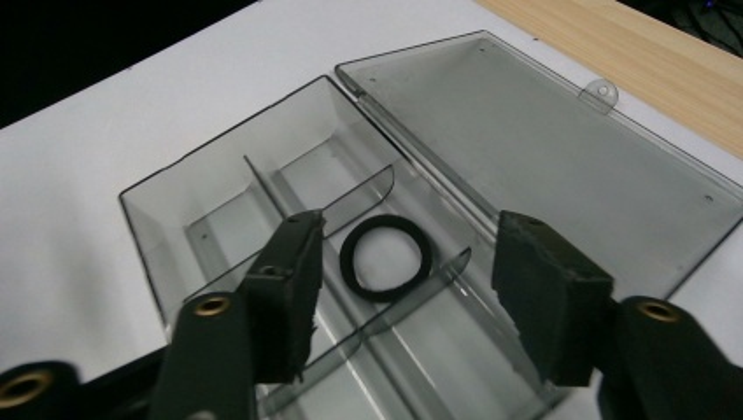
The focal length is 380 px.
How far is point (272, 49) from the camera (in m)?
0.304
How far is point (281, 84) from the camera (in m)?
0.281
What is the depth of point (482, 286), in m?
0.180
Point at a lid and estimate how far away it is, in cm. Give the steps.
Position in the image: (523, 140)
Edge pixels: (412, 49), (692, 271)
Size in pixels = √((692 − 412)² + (271 − 49)²) = 357 px
Actual size ≈ 18.9 cm
Depth = focal length × actual size ÷ size in pixels = 380 × 18.9 ÷ 357 = 20.1 cm
